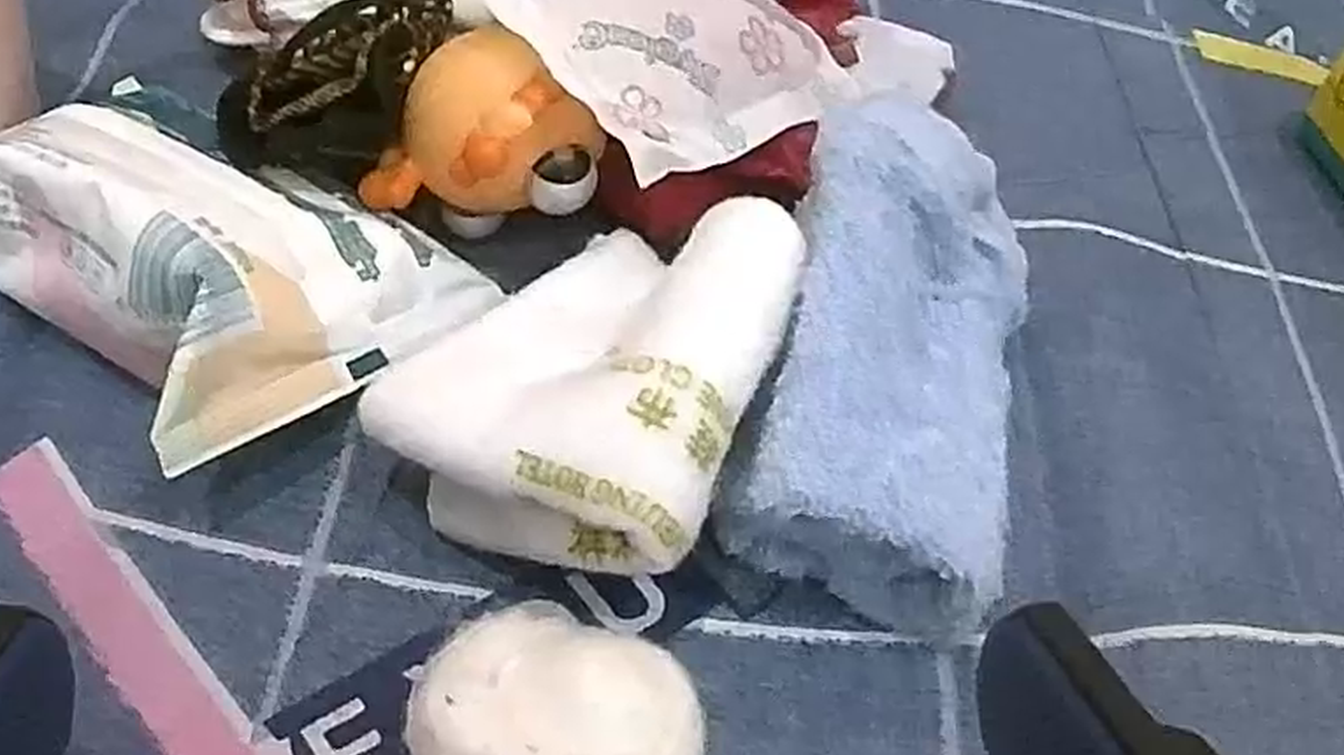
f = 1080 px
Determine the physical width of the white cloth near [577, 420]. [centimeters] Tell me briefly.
roughly 7.9cm
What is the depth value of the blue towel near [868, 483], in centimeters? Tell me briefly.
That's 17.7cm.
